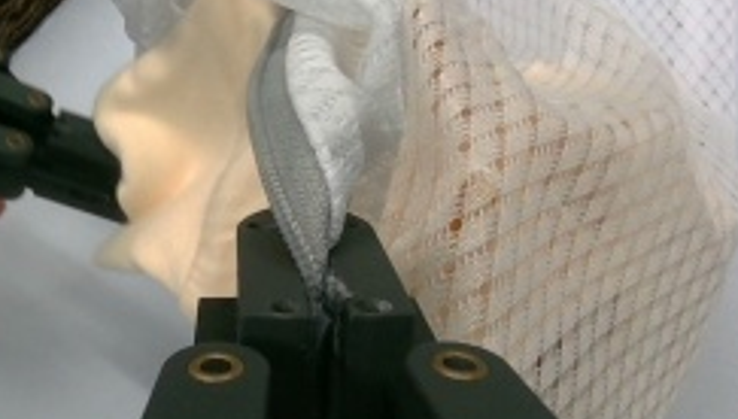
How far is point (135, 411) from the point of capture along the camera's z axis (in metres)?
0.24

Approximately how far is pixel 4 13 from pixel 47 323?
189mm

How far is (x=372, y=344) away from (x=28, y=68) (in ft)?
1.15

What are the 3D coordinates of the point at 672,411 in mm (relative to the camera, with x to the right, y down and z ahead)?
(89, 60, 210)

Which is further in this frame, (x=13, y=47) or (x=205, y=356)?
(x=13, y=47)

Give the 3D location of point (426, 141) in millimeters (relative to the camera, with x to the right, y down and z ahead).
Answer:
(11, -13, 132)

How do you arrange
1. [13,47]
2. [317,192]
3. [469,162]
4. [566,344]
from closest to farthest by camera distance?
1. [317,192]
2. [469,162]
3. [566,344]
4. [13,47]

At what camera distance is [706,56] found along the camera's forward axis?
27.5 cm

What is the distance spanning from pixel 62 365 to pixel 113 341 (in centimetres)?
2.5

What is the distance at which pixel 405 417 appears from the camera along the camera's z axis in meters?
0.07

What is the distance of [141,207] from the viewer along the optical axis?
0.577 ft

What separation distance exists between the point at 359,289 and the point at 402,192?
0.05m

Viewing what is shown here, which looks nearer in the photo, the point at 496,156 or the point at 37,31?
the point at 496,156

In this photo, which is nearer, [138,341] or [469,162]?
[469,162]

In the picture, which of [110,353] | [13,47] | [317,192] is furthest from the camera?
[13,47]

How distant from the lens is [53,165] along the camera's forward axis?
182 millimetres

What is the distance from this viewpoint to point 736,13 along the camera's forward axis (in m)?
0.28

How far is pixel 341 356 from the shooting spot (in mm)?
80

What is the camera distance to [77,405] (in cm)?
24.2

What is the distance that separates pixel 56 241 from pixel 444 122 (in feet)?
0.73

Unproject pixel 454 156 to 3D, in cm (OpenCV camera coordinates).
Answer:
(1.5, -1.0, 12.9)

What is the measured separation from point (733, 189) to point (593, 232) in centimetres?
10.1

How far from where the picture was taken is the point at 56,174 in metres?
0.18
